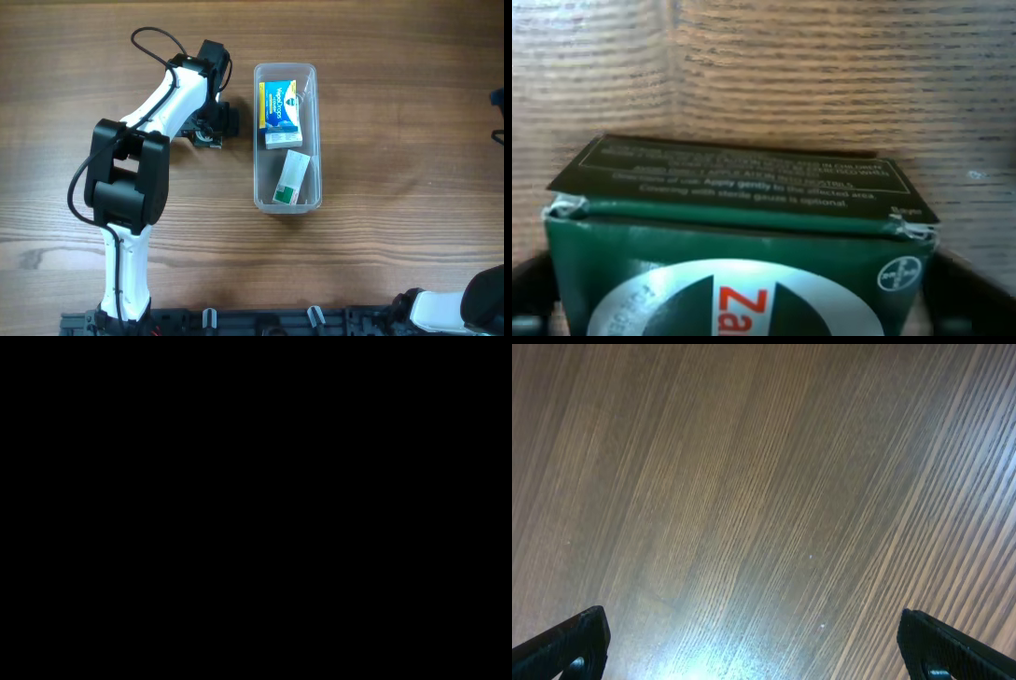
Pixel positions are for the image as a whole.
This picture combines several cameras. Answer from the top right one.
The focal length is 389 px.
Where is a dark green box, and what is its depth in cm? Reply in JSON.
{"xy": [740, 237], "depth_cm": 5.7}
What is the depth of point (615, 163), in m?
0.069
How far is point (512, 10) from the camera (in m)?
0.072
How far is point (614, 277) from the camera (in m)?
0.061
